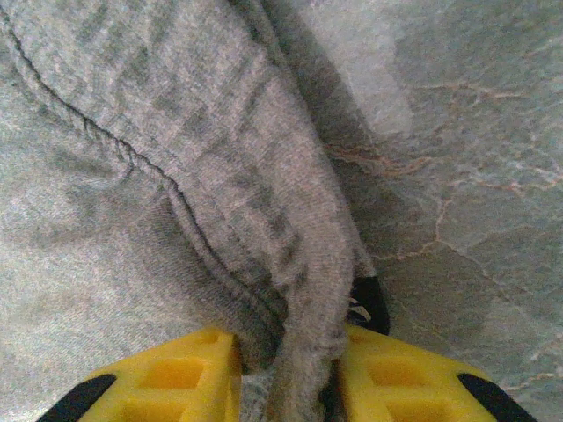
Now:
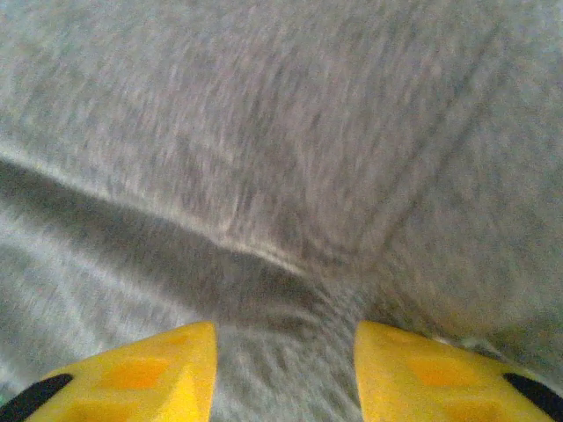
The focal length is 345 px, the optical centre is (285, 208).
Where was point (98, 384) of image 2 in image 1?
on the gripper
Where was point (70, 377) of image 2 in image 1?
on the gripper
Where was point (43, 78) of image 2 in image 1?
out of view
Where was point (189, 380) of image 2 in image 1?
on the gripper
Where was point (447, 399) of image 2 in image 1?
on the gripper
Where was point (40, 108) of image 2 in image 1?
out of view
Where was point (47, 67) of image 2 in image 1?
out of view
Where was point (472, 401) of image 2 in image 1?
on the gripper
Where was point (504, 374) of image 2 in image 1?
on the gripper
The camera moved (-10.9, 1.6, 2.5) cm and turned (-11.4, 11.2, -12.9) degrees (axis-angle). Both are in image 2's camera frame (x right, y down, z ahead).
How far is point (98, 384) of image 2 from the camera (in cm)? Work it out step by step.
Same point in image 1: it moves with the camera, so can't triangulate
Depth by eye: about 6.2 cm
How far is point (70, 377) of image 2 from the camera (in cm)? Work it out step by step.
Same point in image 1: it moves with the camera, so can't triangulate
Depth by eye: about 6.3 cm
